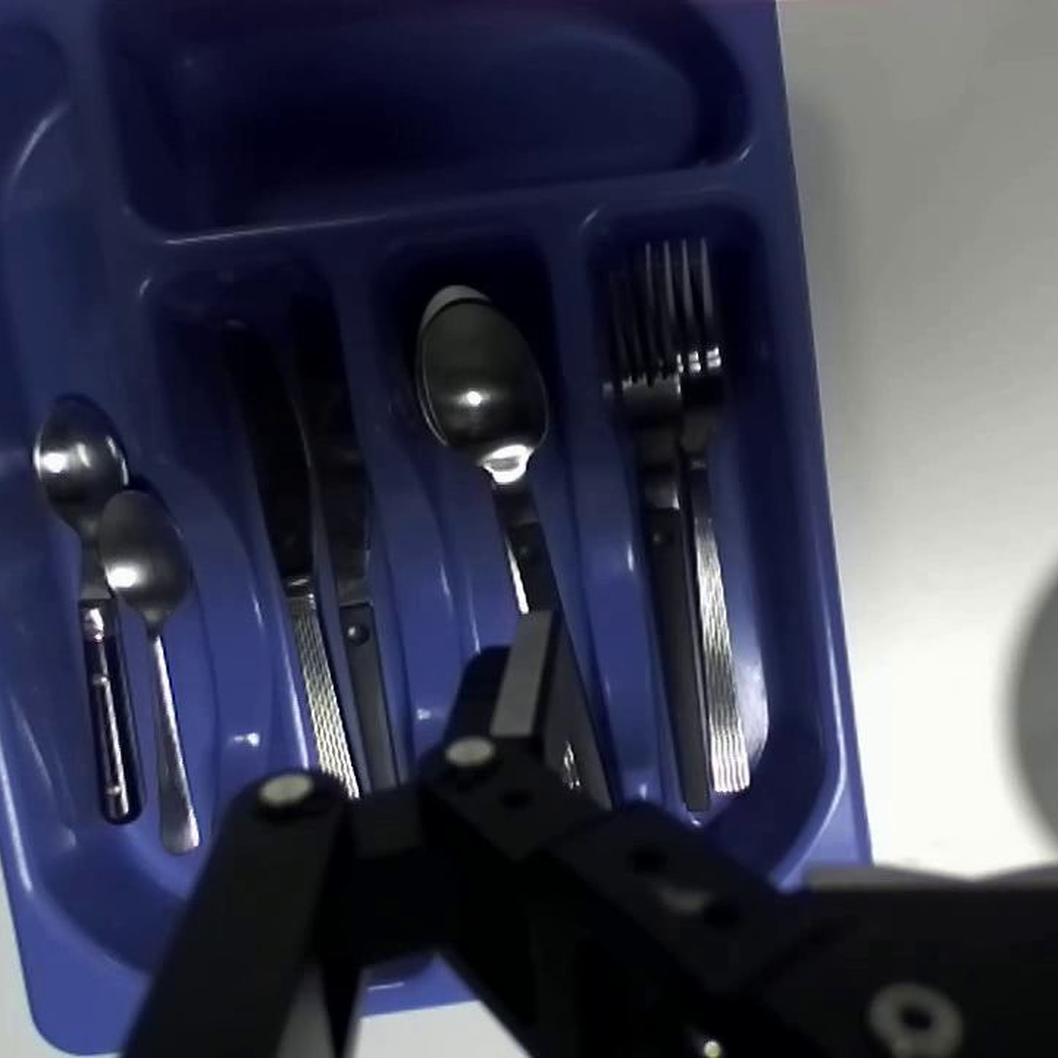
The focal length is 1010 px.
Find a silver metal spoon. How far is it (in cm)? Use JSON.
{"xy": [78, 445], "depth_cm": 34.9}
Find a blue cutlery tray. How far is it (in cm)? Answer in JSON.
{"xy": [157, 166], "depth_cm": 33.0}
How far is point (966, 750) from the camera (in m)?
0.381
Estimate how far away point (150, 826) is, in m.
0.368
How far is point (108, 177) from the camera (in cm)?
31.0
